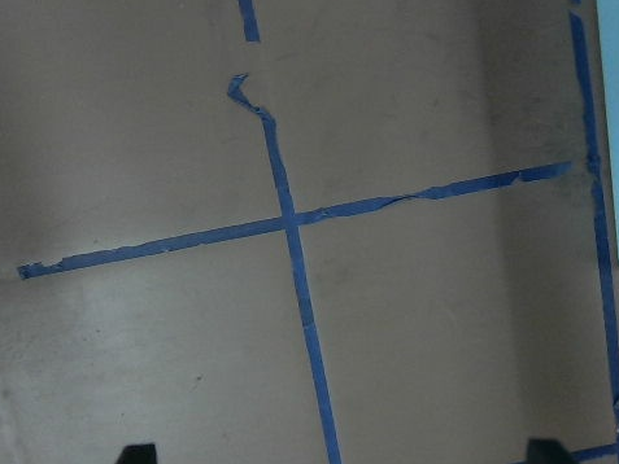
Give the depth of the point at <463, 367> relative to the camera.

0.487 m

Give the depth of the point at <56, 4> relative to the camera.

0.421 m

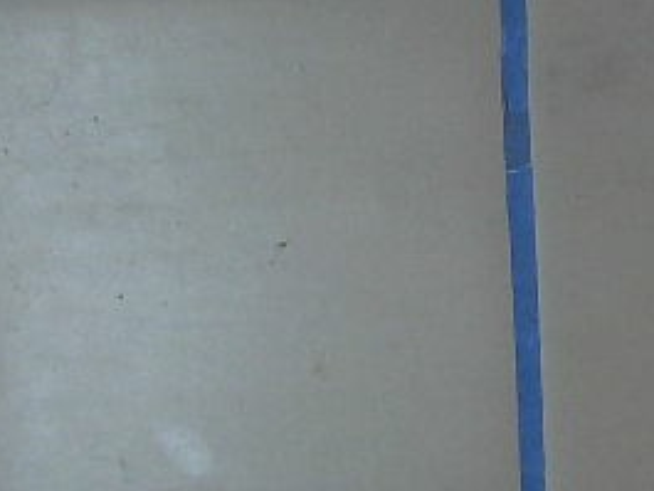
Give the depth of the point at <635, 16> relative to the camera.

0.413 m

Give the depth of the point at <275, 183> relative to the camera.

0.450 m

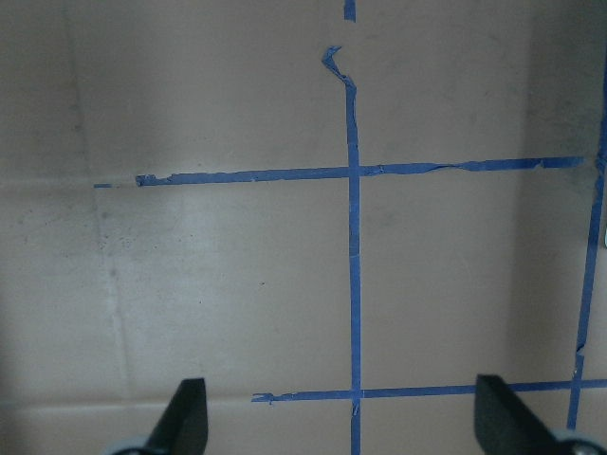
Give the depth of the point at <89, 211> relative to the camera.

0.429 m

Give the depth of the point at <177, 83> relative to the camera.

0.401 m

